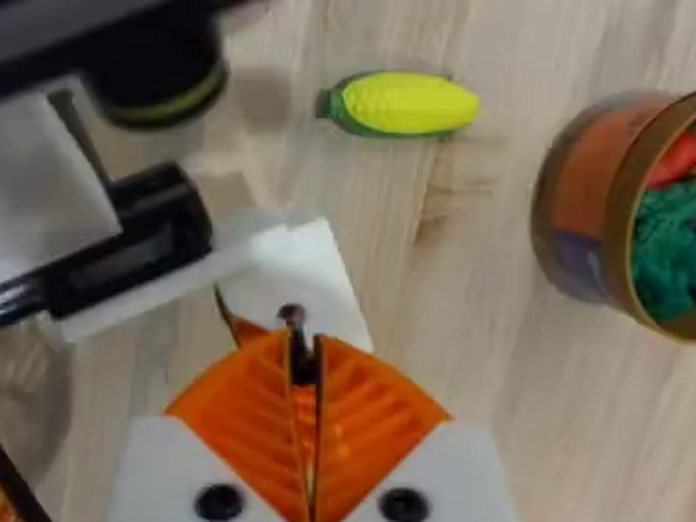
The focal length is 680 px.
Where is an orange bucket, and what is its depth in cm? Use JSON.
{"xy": [582, 203], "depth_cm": 37.7}
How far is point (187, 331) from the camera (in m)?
0.403
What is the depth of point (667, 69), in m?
0.425
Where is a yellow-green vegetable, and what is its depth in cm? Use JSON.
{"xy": [399, 106], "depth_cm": 35.9}
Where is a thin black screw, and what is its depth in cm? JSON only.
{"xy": [294, 331], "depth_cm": 19.1}
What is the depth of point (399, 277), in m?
0.425
